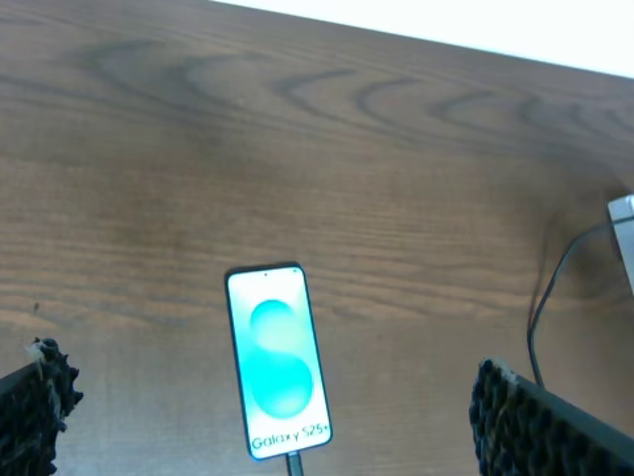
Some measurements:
**Question:** What is the forward (approach-axis) distance from the jaw tips to the phone? Answer in millimetres. Reply in plain English.
**Answer:** I'd say 235 mm.

